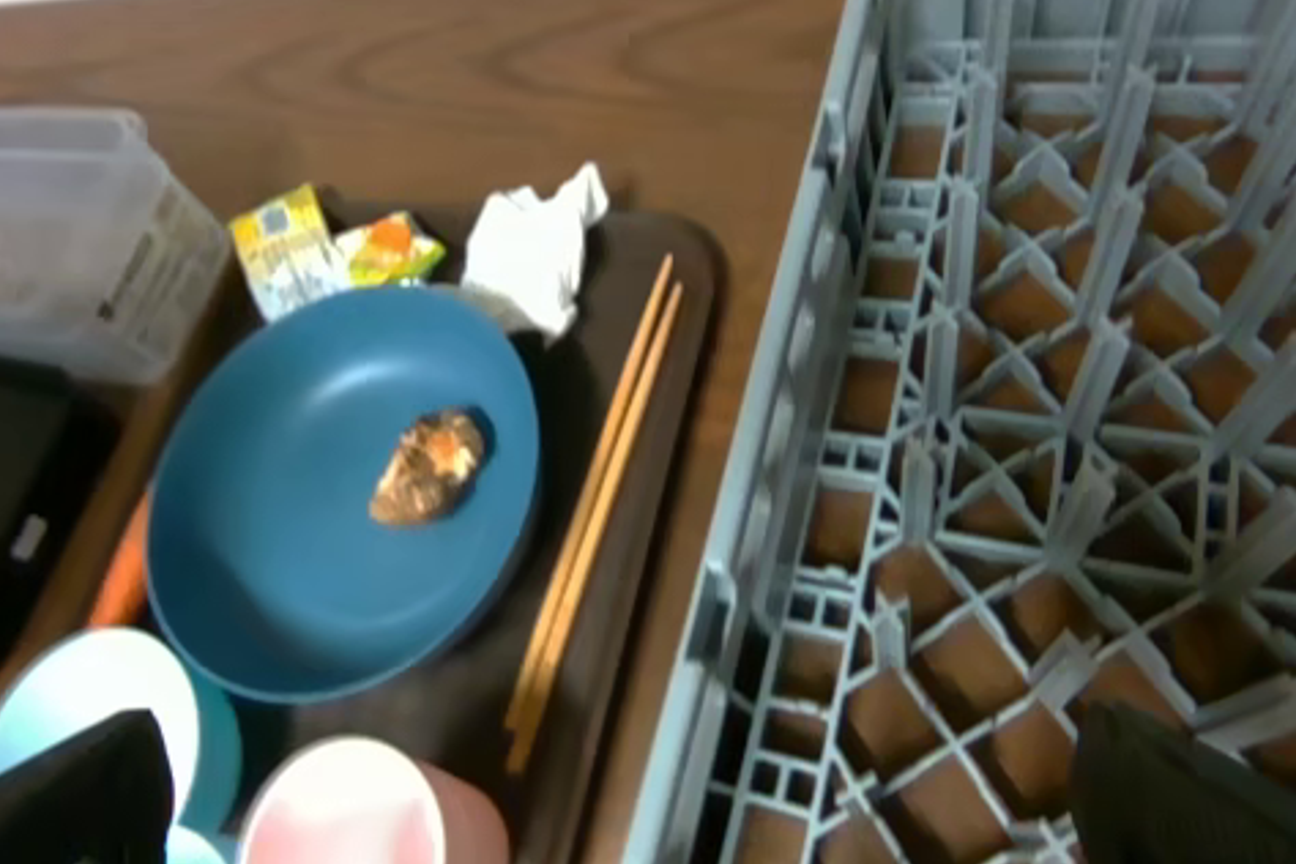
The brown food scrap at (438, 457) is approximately 37 mm in width.
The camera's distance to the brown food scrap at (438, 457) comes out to 424 mm.
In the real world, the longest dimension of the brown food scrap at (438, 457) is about 59 mm.
